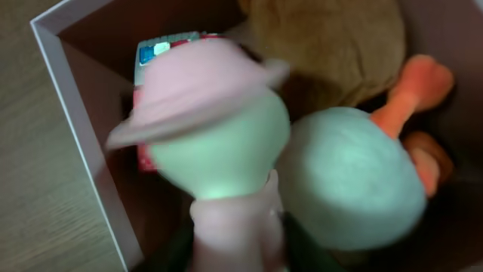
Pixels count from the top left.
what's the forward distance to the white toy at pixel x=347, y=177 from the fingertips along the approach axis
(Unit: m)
0.017 meters

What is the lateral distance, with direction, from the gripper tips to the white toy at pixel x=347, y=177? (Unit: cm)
4.6 centimeters right

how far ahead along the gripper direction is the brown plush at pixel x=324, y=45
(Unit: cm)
5.4 centimeters

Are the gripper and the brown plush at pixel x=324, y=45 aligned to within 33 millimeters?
No

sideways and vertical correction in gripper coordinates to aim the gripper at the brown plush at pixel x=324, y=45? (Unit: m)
0.040 meters right / 0.060 meters up

